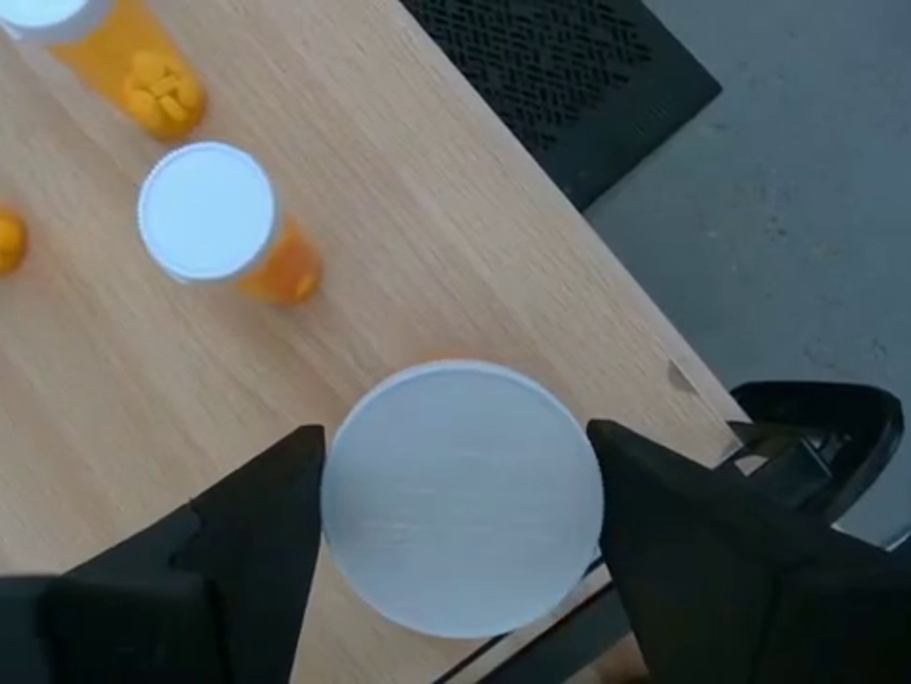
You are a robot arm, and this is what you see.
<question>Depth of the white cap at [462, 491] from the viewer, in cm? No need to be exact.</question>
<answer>9 centimetres</answer>
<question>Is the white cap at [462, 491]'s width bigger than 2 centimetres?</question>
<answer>Yes</answer>
